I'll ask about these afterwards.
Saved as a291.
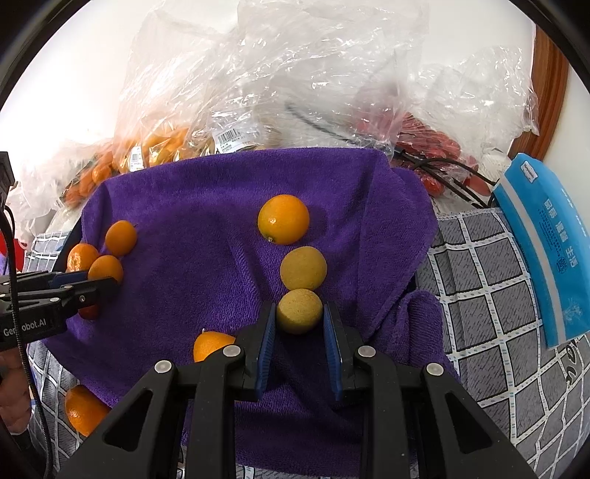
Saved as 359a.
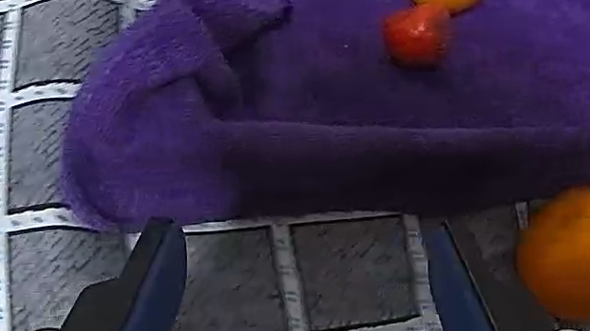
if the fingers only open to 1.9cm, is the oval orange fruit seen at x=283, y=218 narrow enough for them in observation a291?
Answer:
no
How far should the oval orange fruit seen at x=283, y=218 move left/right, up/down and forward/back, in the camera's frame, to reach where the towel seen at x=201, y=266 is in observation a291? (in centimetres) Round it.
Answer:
6 to the left; 3 down; 1 forward
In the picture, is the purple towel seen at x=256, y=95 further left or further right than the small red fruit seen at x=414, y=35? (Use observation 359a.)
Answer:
left
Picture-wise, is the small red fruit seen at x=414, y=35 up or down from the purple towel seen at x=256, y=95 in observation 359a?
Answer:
up
